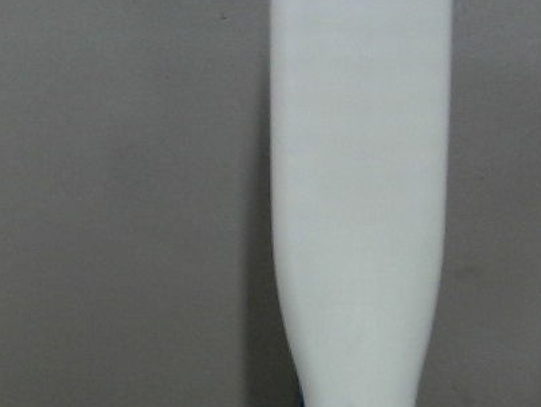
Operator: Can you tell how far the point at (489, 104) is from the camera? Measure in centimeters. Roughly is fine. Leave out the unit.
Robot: 27
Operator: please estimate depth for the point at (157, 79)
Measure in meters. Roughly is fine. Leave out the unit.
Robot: 0.28
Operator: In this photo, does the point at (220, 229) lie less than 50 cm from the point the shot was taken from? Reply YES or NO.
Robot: YES
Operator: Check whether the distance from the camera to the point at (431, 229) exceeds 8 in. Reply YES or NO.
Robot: NO
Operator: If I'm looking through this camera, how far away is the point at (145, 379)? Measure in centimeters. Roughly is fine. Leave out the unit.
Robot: 29
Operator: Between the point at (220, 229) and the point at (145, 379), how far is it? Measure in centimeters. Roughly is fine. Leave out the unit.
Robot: 8
